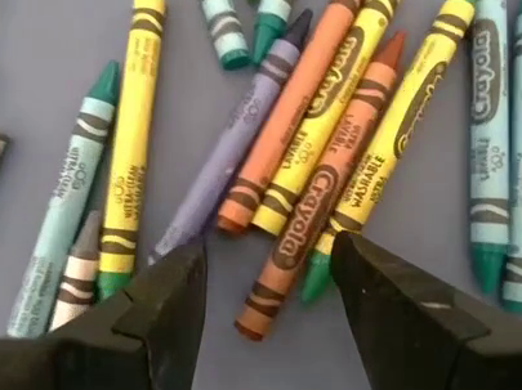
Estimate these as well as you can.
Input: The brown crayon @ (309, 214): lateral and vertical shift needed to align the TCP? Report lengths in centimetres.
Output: right: 0.8 cm, up: 1.1 cm
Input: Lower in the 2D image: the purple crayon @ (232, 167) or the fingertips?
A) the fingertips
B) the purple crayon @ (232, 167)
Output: A
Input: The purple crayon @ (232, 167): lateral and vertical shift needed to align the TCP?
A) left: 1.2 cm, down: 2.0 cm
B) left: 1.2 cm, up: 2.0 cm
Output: B
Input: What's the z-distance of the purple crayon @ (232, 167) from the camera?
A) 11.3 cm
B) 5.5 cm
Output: A
